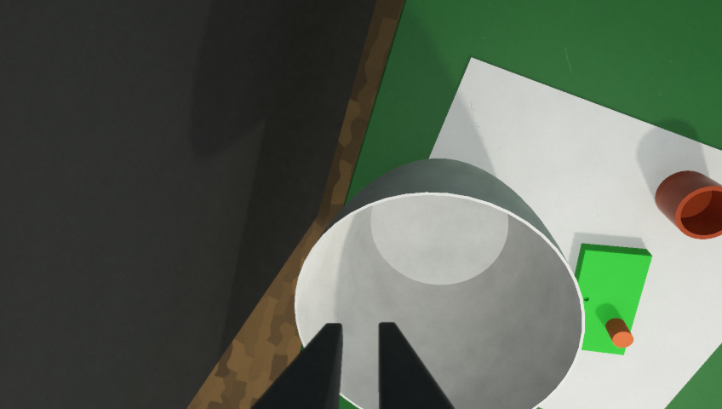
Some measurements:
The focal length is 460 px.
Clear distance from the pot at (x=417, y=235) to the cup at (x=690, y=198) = 13.7 cm
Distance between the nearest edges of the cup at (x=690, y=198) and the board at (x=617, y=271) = 4.4 cm
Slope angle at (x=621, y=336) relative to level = 1 degree
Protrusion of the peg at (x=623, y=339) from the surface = 2.7 cm
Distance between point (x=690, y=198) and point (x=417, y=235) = 29.8 cm
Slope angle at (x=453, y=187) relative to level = 89 degrees
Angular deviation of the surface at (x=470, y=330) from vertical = 12 degrees
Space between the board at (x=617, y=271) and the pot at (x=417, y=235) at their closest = 7.6 cm
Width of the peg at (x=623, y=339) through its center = 2.2 cm
